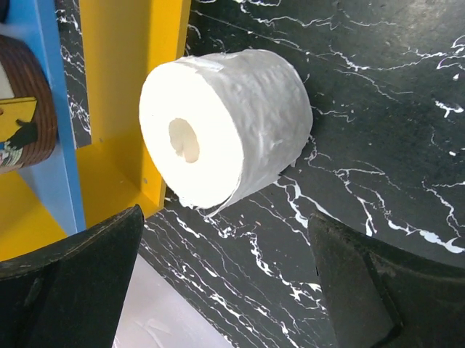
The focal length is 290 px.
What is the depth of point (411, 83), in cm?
19.1
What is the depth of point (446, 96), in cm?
18.1
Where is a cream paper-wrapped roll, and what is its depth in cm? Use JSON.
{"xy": [227, 119], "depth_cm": 17.5}
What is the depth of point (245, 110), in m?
0.18
